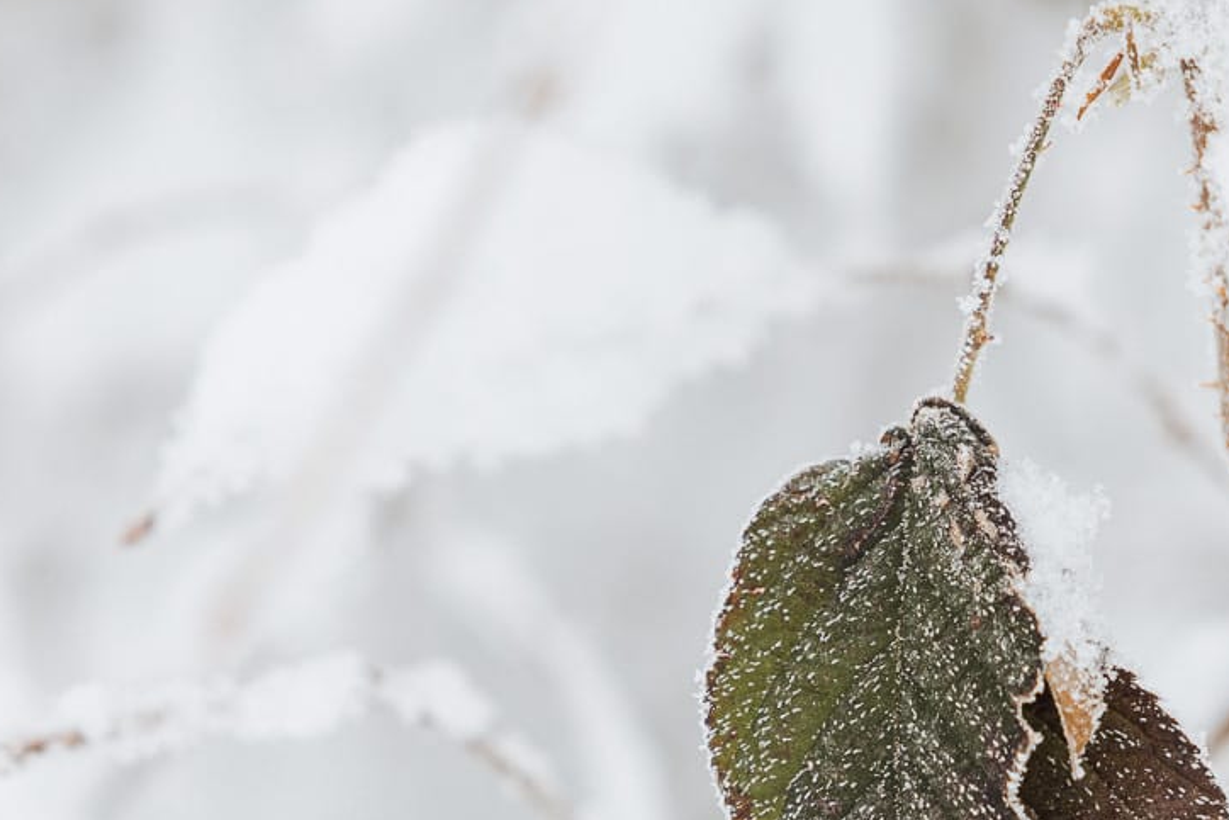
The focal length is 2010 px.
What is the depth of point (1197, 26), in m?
0.175
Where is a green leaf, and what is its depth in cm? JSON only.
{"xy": [885, 725], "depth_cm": 18.0}
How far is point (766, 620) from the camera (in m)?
0.183
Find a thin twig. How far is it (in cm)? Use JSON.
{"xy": [109, 737], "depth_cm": 22.6}
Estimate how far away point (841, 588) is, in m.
0.184
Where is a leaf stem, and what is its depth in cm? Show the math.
Pixel: (1021, 180)
Opposite edges: (949, 394), (1097, 7)
Apparent span = sqrt((1097 - 949)^2 + (394 - 7)^2) = 414 px
Real span: about 3.6 cm
Depth = focal length * real span / apparent span = 2010 * 3.6 / 414 = 17.5 cm
